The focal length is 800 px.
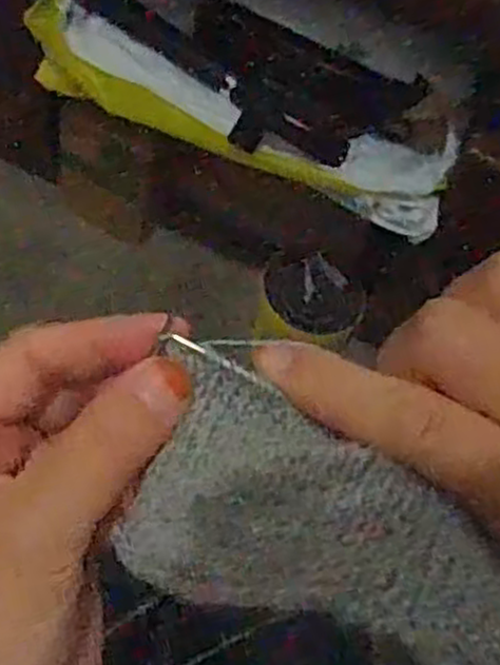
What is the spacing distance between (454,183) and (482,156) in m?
0.037

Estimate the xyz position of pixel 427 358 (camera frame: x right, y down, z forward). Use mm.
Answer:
(41, 5, 202)

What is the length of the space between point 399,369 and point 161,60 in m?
0.717

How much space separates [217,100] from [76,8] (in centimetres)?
19.0

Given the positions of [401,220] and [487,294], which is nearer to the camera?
[487,294]

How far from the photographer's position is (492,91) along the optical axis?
29.50 inches

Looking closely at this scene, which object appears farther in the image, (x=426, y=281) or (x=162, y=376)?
(x=426, y=281)

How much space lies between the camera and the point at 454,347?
0.201m

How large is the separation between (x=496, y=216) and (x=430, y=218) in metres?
0.059

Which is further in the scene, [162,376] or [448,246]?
[448,246]

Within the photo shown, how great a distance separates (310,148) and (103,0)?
278 millimetres

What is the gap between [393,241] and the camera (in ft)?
2.780

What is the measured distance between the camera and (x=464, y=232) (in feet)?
2.709

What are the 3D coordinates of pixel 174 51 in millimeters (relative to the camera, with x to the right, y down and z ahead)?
(-81, -306, 832)

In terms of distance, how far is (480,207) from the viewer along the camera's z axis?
81.0 centimetres

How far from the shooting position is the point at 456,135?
0.781 metres

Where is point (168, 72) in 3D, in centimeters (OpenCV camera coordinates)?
(-8.9, -28.6, 84.1)

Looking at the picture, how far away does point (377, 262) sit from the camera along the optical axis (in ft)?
2.837

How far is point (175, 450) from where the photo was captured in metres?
0.213

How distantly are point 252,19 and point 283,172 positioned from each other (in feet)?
0.534

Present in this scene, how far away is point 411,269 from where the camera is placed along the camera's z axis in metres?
0.855
